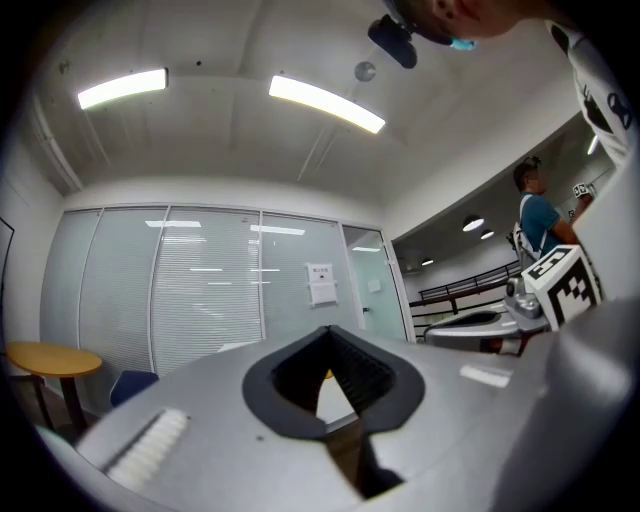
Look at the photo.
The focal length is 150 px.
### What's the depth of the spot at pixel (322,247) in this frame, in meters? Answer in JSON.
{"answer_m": 1.87}

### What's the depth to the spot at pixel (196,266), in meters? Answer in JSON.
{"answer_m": 1.19}

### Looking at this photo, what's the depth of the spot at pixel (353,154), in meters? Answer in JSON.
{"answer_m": 2.36}

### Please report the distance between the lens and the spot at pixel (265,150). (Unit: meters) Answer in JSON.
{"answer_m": 2.10}

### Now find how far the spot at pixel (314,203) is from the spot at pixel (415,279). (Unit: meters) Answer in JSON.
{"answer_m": 6.25}

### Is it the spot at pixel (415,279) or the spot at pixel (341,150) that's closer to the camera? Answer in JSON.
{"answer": "spot at pixel (341,150)"}

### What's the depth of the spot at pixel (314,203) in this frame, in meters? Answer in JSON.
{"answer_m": 2.10}

